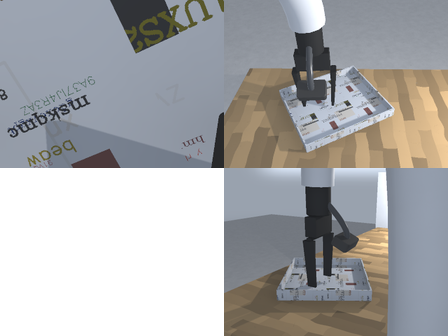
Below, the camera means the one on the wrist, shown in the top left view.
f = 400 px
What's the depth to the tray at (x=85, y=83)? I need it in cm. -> ~12.2 centimetres
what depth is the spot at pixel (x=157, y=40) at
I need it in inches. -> ~4.6 inches
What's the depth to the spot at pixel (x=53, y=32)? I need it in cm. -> ~11.6 centimetres
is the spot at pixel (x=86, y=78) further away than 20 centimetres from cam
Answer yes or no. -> no
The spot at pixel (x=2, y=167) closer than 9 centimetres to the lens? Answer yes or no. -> no
